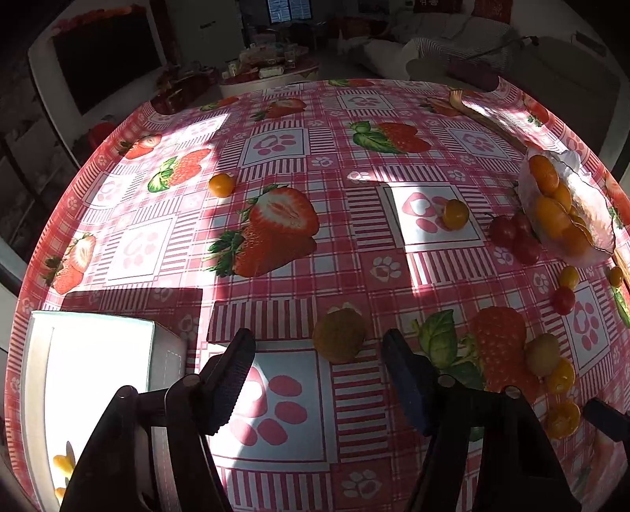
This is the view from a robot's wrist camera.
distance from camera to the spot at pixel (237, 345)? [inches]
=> About 3.9 inches.
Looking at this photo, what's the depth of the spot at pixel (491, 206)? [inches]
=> About 6.6 inches.
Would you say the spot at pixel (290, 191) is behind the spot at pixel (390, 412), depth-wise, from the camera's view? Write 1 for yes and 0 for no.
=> 1
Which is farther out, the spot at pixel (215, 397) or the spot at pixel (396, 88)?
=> The spot at pixel (396, 88).
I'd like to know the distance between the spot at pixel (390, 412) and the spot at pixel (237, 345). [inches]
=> About 3.2 inches.
